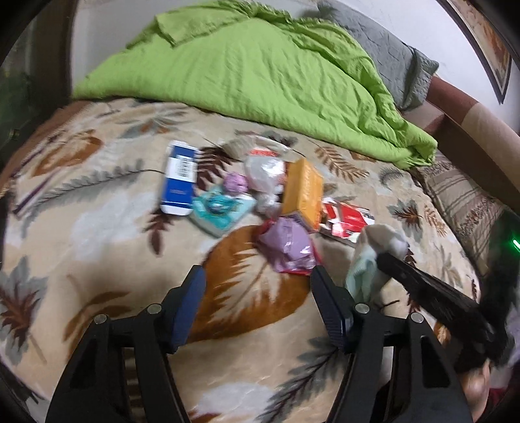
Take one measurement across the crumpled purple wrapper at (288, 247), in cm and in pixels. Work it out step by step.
Physical size: about 5.4 cm
Endpoints: (269, 261), (309, 232)
Size in pixels = sqrt((309 - 269)^2 + (261 - 232)^2) = 49 px
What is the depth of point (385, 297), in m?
0.213
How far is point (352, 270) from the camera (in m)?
0.175
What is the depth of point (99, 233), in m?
0.169
